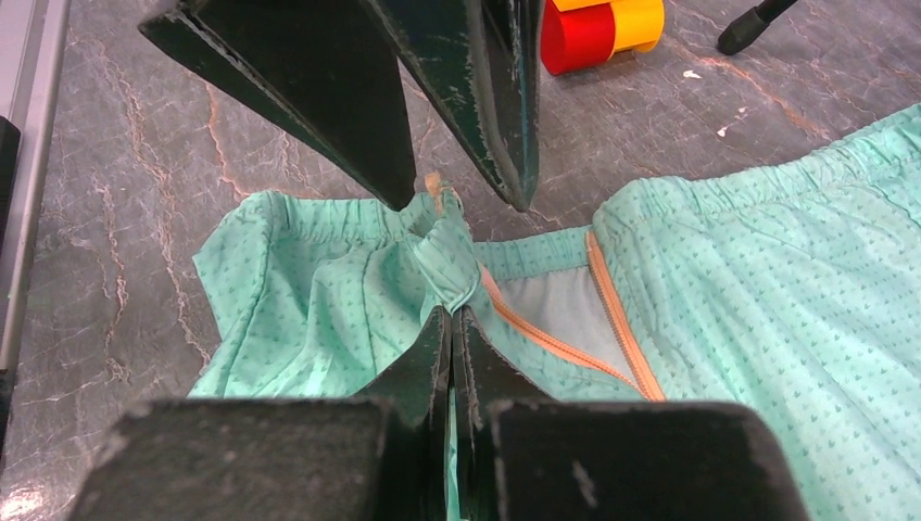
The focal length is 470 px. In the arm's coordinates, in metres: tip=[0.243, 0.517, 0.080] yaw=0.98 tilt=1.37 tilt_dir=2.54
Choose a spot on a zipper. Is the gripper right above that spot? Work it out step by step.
Zipper: pixel (651, 390)
Spot straight below the gripper: (447, 370)
Error right in the image ≈ 0.087 m
Error up in the image ≈ -0.009 m
Image right, in the arm's axes = (cos(yaw), sin(yaw)) = (cos(0.98), sin(0.98)) = (0.557, 0.830)
Image up, in the arm's axes = (-sin(yaw), cos(yaw)) = (-0.830, 0.557)
Move = error right × image right + error up × image up = 0.087 × (0.557, 0.830) + (-0.009) × (-0.830, 0.557) = (0.056, 0.067) m
Goal = tip + move = (0.243, 0.517) + (0.056, 0.067) = (0.299, 0.584) m
Length of the move = √(0.056² + 0.067²) = 0.087 m
Lined up (within 0.02 m)? 0.087 ≥ 0.02, so no
